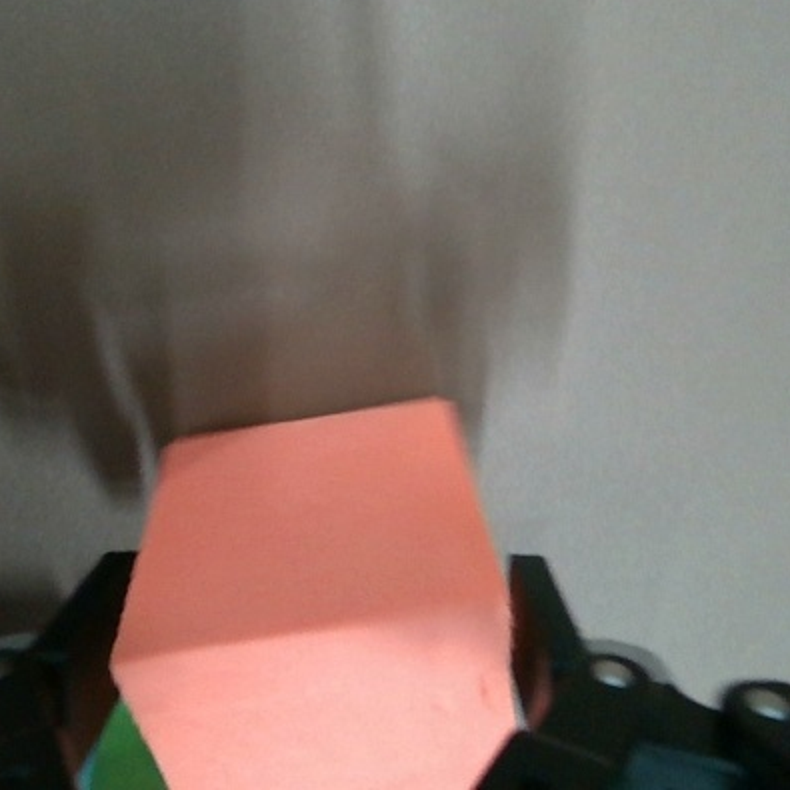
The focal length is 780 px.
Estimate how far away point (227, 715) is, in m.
0.122
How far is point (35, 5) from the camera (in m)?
0.131
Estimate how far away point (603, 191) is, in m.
0.156
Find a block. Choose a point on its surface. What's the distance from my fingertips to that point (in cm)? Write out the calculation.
Where the fingertips would meet: pixel (323, 611), depth ≈ 16.4 cm
Block: pixel (315, 601), depth ≈ 11.9 cm
Forward = object depth − fingertip depth = 11.9 − 16.4 = -4.5 cm
Right of the fingertips ≈ 0.2 cm
Down from the fingertips ≈ -1.9 cm
Total distance = √(forward² + right² + down²) = √((-4.5)² + 0.2² + (-1.9)²) = 4.9 cm
